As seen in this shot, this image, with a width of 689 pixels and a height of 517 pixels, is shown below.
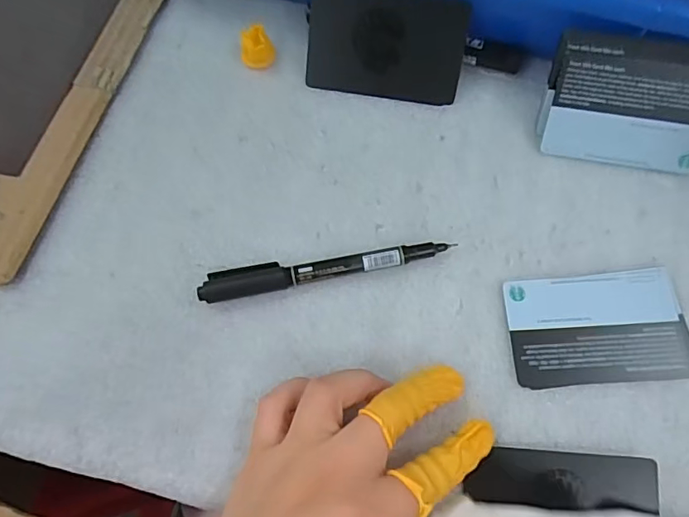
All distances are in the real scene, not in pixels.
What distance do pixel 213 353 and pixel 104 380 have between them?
0.178 feet

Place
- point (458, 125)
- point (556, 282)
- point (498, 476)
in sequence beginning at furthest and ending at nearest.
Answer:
1. point (458, 125)
2. point (556, 282)
3. point (498, 476)

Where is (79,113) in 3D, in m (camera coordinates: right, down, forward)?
(-0.155, -0.085, 0.296)

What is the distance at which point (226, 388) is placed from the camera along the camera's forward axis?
250 mm

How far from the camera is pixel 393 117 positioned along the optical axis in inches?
11.72

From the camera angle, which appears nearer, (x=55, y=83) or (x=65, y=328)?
(x=65, y=328)

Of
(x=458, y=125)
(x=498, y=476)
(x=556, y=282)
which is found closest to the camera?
(x=498, y=476)

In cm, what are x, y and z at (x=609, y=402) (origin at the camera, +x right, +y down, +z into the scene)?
(13.0, 7.0, 24.7)

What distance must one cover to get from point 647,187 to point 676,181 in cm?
1.7

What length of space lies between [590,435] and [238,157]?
0.233 meters

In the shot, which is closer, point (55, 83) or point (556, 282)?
point (556, 282)

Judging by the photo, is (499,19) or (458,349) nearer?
(458,349)

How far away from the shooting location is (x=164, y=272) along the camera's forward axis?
26.7 cm

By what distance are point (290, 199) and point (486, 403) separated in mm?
148

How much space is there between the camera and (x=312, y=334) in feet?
0.845

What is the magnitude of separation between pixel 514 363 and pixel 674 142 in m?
0.153

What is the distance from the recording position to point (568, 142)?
0.284 meters

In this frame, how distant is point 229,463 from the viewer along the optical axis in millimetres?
242

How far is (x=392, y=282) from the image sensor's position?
267 millimetres

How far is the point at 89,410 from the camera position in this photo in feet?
0.810

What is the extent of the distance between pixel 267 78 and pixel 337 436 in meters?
0.211

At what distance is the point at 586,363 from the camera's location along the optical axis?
9.84 inches

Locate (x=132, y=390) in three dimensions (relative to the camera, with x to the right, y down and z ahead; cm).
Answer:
(-10.5, 6.5, 25.0)
